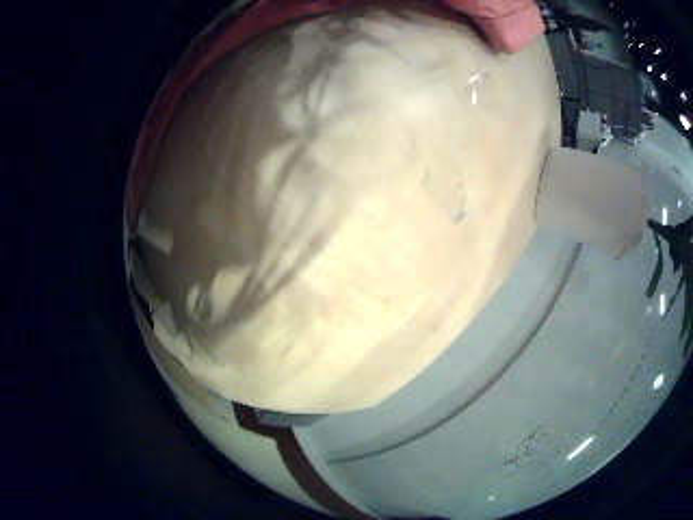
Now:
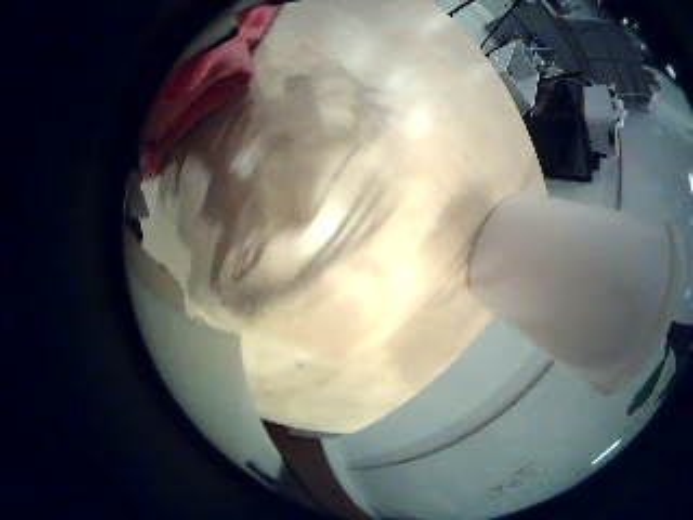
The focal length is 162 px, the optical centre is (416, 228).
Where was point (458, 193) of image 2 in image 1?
[545, 126]
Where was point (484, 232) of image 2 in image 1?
[549, 156]
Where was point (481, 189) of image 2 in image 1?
[549, 132]
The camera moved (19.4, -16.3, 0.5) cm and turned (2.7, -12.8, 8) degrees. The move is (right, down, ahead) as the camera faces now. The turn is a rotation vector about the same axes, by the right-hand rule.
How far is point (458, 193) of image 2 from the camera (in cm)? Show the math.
Match in image 1: (545, 126)
Lens distortion: too large to triangulate
Depth ≈ 15.0 cm
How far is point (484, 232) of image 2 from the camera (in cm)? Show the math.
Match in image 1: (549, 156)
Lens distortion: too large to triangulate
Depth ≈ 17.2 cm
